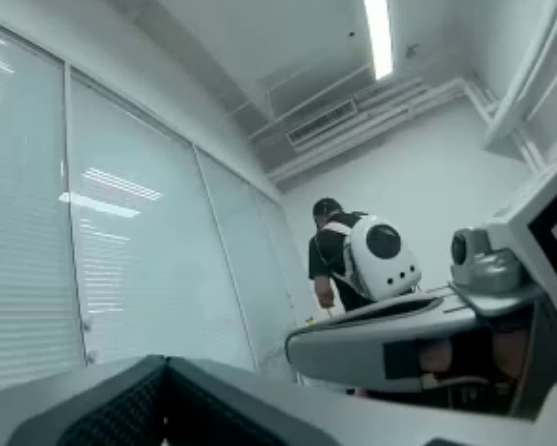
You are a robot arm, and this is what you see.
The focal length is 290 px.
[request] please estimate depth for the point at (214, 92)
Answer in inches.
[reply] 122.2 in
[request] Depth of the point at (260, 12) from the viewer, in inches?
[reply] 94.3 in
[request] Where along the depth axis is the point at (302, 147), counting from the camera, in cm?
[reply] 395.1 cm
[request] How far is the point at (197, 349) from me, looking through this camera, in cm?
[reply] 114.7 cm
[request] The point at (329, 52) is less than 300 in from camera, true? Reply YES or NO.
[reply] YES
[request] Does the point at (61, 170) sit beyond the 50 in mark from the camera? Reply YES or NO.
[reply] NO
